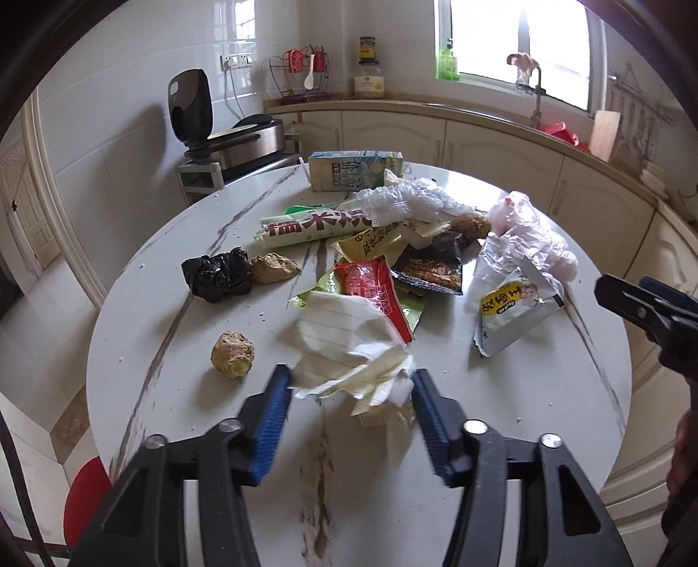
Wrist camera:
Is the point at <410, 465> at a shallower depth than the point at <284, 90>?
Answer: yes
Which is farther out, the point at <537, 132> or the point at <426, 211>?
Answer: the point at <537, 132>
When you look at this picture and think about how far things are from the camera, which would you say is nearer, the point at <571, 276> or the point at <196, 475>?
Answer: the point at <196, 475>
The point at <426, 510> — depth?
Answer: ~0.098 metres
How long would a straight line from the point at <196, 475> to the point at <571, 276> be?
Answer: ~0.281 metres
Measure how far the point at <284, 90> and the point at <426, 211> are from each other.
Answer: ~1.309 metres
How far does the point at <537, 132> sit from the point at <426, 510>?
Answer: ~1.014 metres
